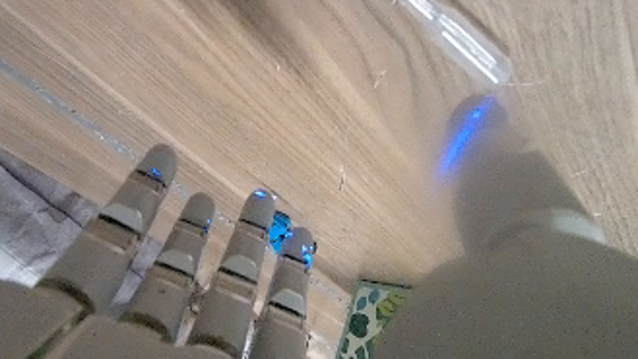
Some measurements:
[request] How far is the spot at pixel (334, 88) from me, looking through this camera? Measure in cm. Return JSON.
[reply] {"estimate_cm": 24.0}
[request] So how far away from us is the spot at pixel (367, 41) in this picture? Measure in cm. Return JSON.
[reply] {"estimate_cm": 20.8}
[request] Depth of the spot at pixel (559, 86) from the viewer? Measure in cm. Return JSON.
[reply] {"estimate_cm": 20.2}
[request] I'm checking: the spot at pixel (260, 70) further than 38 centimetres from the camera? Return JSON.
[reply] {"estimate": false}
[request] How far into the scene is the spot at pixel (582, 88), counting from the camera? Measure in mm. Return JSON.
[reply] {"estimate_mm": 200}
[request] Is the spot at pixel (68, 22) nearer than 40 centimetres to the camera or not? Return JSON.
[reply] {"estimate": true}
